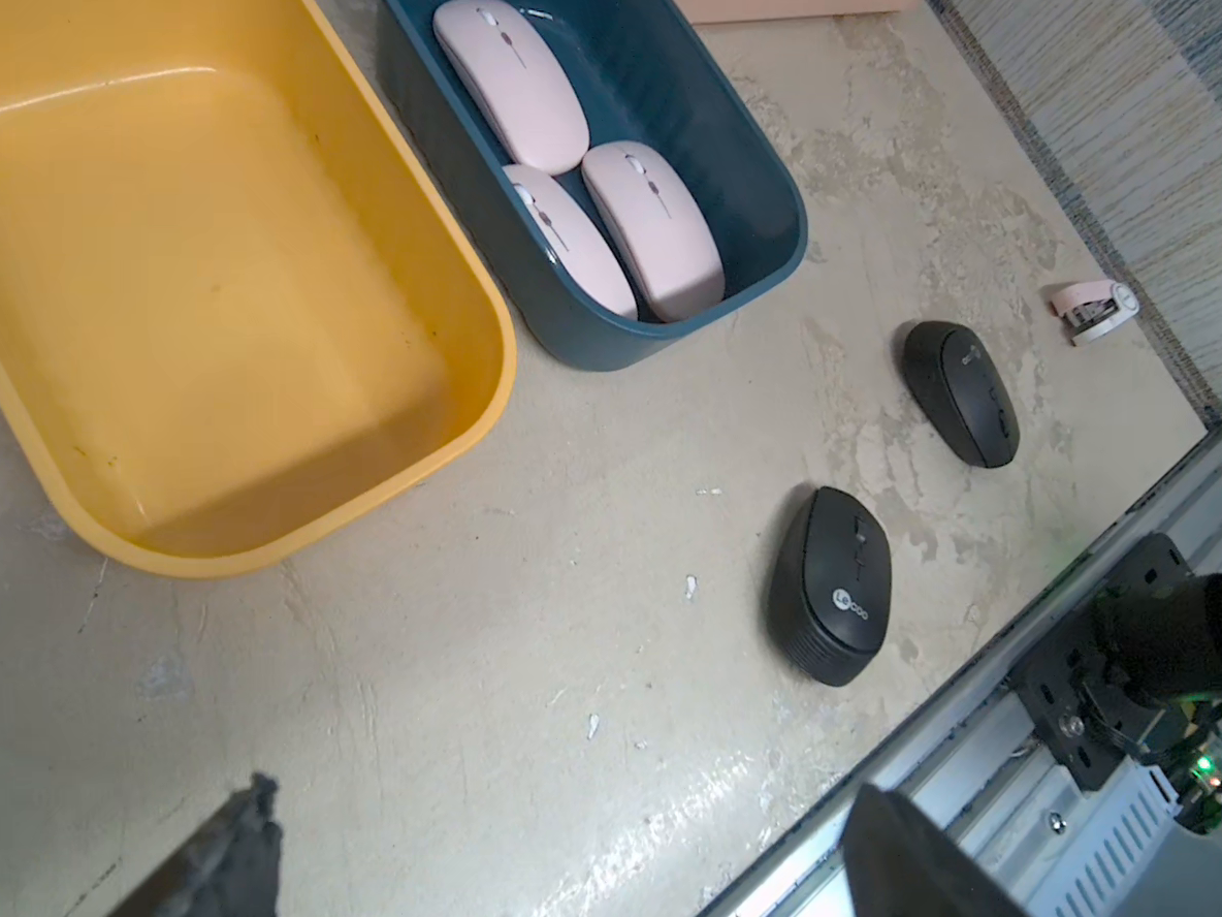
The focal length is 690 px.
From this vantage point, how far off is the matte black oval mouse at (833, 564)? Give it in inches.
13.5

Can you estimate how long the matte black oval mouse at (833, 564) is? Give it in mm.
89

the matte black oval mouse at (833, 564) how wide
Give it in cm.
6.0

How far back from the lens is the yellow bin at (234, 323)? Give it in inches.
11.6

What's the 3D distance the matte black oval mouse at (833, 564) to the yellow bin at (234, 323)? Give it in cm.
29.6

